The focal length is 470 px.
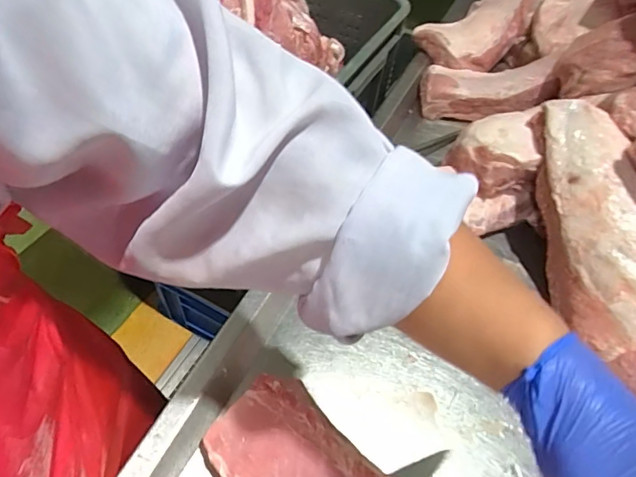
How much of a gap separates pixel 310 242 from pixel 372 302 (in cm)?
4.7

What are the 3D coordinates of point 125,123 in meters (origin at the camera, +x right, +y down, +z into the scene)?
(-0.087, -0.052, 0.215)

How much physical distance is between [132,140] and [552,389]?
0.731 feet

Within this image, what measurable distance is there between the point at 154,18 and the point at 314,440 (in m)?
0.383

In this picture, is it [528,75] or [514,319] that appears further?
[528,75]

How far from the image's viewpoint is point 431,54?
98.0 cm

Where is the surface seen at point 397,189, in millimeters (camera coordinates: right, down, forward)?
(41, -26, 245)

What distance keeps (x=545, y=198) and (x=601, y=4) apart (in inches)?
19.85

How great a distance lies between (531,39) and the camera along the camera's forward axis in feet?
3.348

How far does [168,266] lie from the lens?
295 millimetres

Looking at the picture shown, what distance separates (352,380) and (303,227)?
35.5cm

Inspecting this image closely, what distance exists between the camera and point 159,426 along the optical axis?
48.7 cm

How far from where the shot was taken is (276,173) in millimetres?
265

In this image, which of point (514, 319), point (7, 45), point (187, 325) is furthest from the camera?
point (187, 325)

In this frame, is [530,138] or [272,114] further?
[530,138]

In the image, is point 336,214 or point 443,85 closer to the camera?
point 336,214

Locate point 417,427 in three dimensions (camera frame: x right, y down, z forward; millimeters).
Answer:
(114, 216, 539)

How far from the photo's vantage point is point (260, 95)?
26.6 centimetres

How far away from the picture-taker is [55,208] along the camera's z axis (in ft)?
1.030

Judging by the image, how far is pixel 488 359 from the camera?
0.762ft

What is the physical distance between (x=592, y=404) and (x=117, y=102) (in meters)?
0.247

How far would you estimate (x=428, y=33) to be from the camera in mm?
1000

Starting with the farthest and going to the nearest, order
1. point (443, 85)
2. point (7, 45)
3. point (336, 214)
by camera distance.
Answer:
1. point (443, 85)
2. point (336, 214)
3. point (7, 45)
